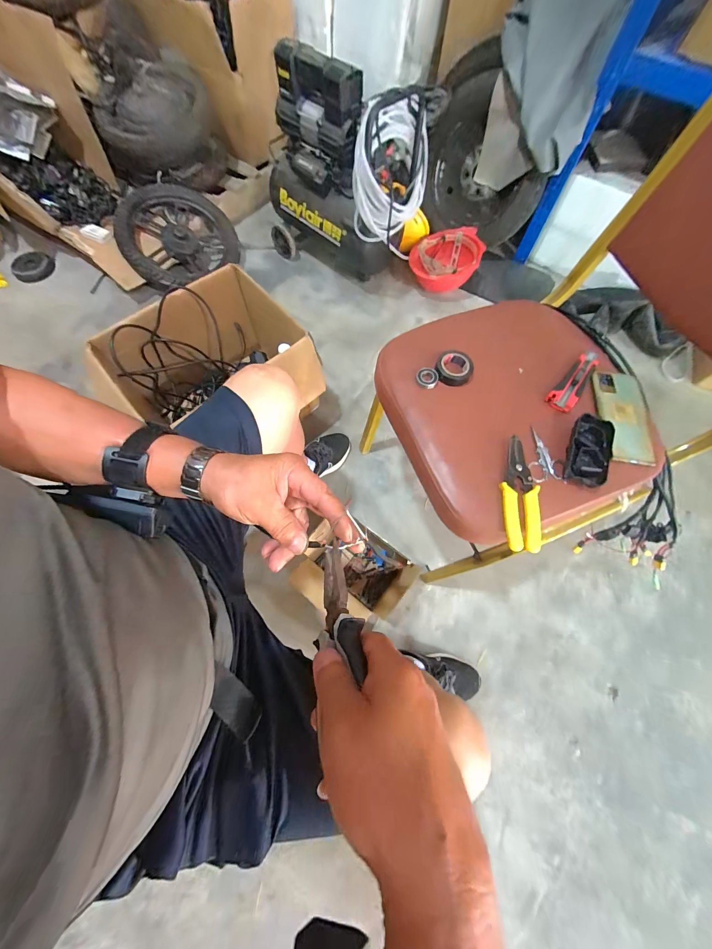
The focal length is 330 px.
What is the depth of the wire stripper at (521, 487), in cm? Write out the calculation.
Edges: (515, 436), (519, 552)
Real span parallel to the image plane ≈ 16.1 cm
Apparent span = √((519 - 515)² + (552 - 436)²) = 116 px
Distance from the camera = focal length · real span / apparent span = 330 · 16.1 / 116 = 45.8 cm
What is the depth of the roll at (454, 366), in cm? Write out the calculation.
Edges: (434, 368), (474, 368)
Real span parallel to the image plane ≈ 6.3 cm
Apparent span = 474 - 434 = 40 px
Distance from the camera = focal length · real span / apparent span = 330 · 6.3 / 40 = 52.0 cm
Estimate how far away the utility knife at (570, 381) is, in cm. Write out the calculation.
Edges: (596, 355), (551, 408)
Real span parallel to the image plane ≈ 11.0 cm
Apparent span = √((596 - 551)² + (408 - 355)²) = 70 px
Distance from the camera = focal length · real span / apparent span = 330 · 11.0 / 70 = 51.9 cm
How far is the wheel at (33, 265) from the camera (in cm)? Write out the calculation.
Edges: (10, 267), (55, 267)
Real span parallel to the image plane ≈ 16.3 cm
Apparent span = 55 - 10 = 45 px
Distance from the camera = focal length · real span / apparent span = 330 · 16.3 / 45 = 119.5 cm
